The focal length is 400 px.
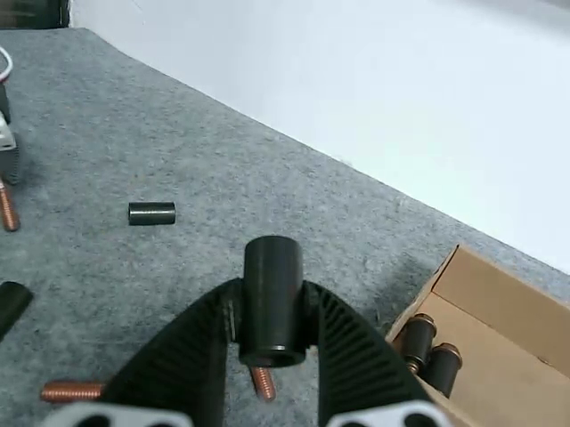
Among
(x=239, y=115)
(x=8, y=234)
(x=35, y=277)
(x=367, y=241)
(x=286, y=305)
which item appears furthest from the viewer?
(x=239, y=115)

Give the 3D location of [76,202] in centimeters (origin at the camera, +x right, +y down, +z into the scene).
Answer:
(-17.2, -0.9, 31.6)

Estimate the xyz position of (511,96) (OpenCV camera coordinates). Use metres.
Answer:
(0.209, -0.114, 0.391)

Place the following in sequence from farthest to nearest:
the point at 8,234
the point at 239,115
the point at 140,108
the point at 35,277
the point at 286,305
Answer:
the point at 239,115, the point at 140,108, the point at 8,234, the point at 35,277, the point at 286,305

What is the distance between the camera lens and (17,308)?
0.219 meters

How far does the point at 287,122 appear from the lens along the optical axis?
0.525 m

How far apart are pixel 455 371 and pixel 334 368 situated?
0.645ft

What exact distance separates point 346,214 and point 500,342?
0.571 feet

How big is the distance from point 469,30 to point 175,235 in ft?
1.095

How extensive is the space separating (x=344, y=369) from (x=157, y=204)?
0.850ft

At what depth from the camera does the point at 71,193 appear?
32.4cm

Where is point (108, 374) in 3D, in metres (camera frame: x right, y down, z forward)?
(-0.099, 0.084, 0.212)

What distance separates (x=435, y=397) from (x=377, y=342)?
114 mm

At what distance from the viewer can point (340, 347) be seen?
0.326 ft

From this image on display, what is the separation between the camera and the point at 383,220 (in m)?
0.416

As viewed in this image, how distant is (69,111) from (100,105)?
0.040m

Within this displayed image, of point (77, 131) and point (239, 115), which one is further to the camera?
point (239, 115)

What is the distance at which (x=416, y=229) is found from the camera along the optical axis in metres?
0.417

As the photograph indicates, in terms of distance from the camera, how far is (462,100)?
41.3cm

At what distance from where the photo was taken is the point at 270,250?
0.434ft

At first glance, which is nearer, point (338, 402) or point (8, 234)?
point (338, 402)

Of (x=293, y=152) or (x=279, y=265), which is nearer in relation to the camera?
(x=279, y=265)

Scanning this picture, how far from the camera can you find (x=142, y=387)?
7.8 centimetres
